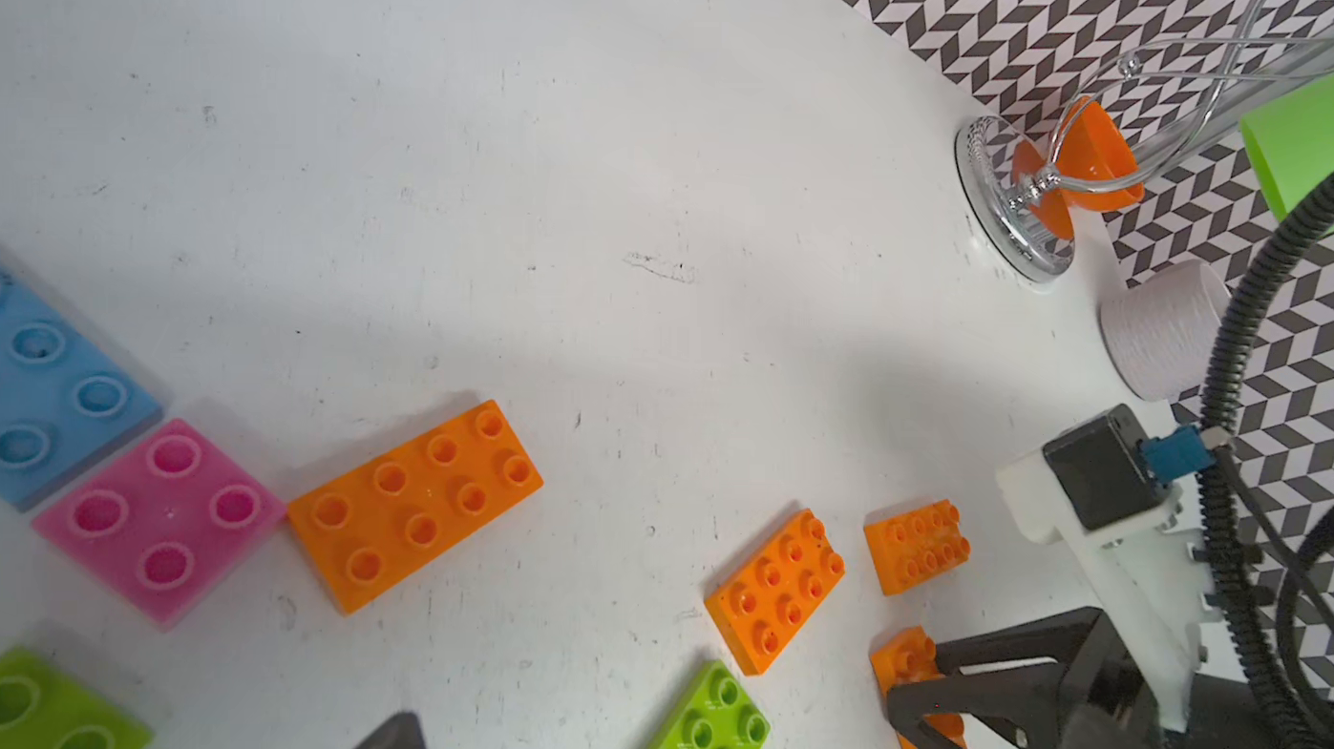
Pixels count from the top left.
Input: Which edge should a side-to-side scan start from, right or left, if the orange brick at (417, 505) is meant to come ahead of the pink square?
(a) right
(b) left
Output: (a)
Input: Which side of the orange brick at (417, 505), right or left as the camera sees it, would you poke so that it slides farther from the pink square?
(a) right
(b) left
Output: (b)
